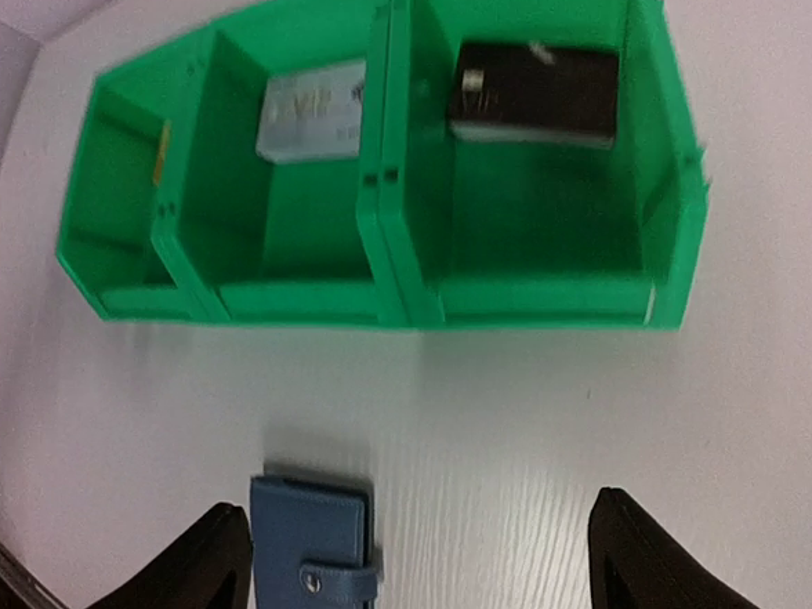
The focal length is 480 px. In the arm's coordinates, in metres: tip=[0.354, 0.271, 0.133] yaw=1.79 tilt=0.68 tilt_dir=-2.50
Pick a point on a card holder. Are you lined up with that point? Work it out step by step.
Card holder: pixel (311, 553)
Where the gripper would land if it went straight down: (499, 433)
Gap right in the image ~ -0.098 m
Gap up in the image ~ -0.069 m
Image right, in the arm's axes = (cos(yaw), sin(yaw)) = (cos(1.79), sin(1.79)) = (-0.217, 0.976)
Image up, in the arm's axes = (-sin(yaw), cos(yaw)) = (-0.976, -0.217)
Move = gap right * image right + gap up * image up = -0.098 * (-0.217, 0.976) + (-0.069) * (-0.976, -0.217) = (0.089, -0.081) m
New position = tip + move = (0.354, 0.271) + (0.089, -0.081) = (0.443, 0.190) m
Length of the move = sqrt(0.089**2 + (-0.081)**2) = 0.120 m
Lined up (within 0.02 m)? 0.120 >= 0.02, so no
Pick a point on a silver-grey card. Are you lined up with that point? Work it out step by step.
Silver-grey card: pixel (314, 111)
Where the gripper would land if it went straight down: (499, 433)
Gap right in the image ~ -0.092 m
Gap up in the image ~ 0.177 m
Image right, in the arm's axes = (cos(yaw), sin(yaw)) = (cos(1.79), sin(1.79)) = (-0.217, 0.976)
Image up, in the arm's axes = (-sin(yaw), cos(yaw)) = (-0.976, -0.217)
Move = gap right * image right + gap up * image up = -0.092 * (-0.217, 0.976) + 0.177 * (-0.976, -0.217) = (-0.153, -0.128) m
New position = tip + move = (0.354, 0.271) + (-0.153, -0.128) = (0.201, 0.143) m
Length of the move = sqrt((-0.153)**2 + (-0.128)**2) = 0.199 m
Lined up (within 0.02 m)? 0.199 >= 0.02, so no
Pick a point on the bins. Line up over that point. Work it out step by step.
Bins: pixel (394, 294)
Where the gripper would land if it went straight down: (499, 433)
Gap right in the image ~ -0.038 m
Gap up in the image ~ 0.066 m
Image right, in the arm's axes = (cos(yaw), sin(yaw)) = (cos(1.79), sin(1.79)) = (-0.217, 0.976)
Image up, in the arm's axes = (-sin(yaw), cos(yaw)) = (-0.976, -0.217)
Move = gap right * image right + gap up * image up = -0.038 * (-0.217, 0.976) + 0.066 * (-0.976, -0.217) = (-0.056, -0.051) m
New position = tip + move = (0.354, 0.271) + (-0.056, -0.051) = (0.298, 0.220) m
Length of the move = sqrt((-0.056)**2 + (-0.051)**2) = 0.076 m
Lined up before moving (within 0.02 m)? 0.076 >= 0.02, so no
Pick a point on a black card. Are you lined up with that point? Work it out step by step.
Black card: pixel (536, 93)
Where the gripper would land if it went straight down: (499, 433)
Gap right in the image ~ 0.030 m
Gap up in the image ~ 0.164 m
Image right, in the arm's axes = (cos(yaw), sin(yaw)) = (cos(1.79), sin(1.79)) = (-0.217, 0.976)
Image up, in the arm's axes = (-sin(yaw), cos(yaw)) = (-0.976, -0.217)
Move = gap right * image right + gap up * image up = 0.030 * (-0.217, 0.976) + 0.164 * (-0.976, -0.217) = (-0.167, -0.006) m
New position = tip + move = (0.354, 0.271) + (-0.167, -0.006) = (0.187, 0.265) m
Length of the move = sqrt((-0.167)**2 + (-0.006)**2) = 0.167 m
Lined up (within 0.02 m)? 0.167 >= 0.02, so no
